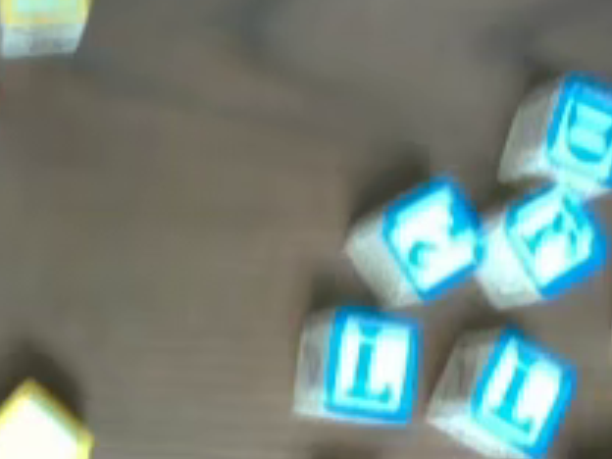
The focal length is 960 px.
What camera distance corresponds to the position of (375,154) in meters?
0.378

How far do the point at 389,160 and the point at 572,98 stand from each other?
6.5cm

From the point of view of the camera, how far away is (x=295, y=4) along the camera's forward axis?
1.244 ft

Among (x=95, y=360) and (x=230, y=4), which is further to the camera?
(x=230, y=4)

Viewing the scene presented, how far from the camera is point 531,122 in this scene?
382 mm

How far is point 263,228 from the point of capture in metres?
0.358

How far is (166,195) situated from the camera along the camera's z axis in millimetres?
347

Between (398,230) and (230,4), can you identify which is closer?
(398,230)

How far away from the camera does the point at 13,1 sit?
31.1cm

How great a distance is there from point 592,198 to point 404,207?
0.316ft

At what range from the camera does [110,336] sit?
1.084 ft

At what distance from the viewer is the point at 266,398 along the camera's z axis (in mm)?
346

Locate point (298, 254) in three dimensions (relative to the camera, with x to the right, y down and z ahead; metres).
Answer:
(-0.004, 0.009, 0.360)

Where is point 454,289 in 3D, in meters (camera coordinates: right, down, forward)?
(0.052, 0.023, 0.379)

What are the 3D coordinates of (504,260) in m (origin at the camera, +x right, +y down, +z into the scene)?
(0.066, 0.011, 0.360)

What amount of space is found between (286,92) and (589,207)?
0.411 feet

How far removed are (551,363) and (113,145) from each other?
16.8cm

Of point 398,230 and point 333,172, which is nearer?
point 398,230

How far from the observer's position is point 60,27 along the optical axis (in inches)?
12.66

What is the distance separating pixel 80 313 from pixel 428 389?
0.130 m

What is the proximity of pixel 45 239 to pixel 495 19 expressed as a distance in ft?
0.651
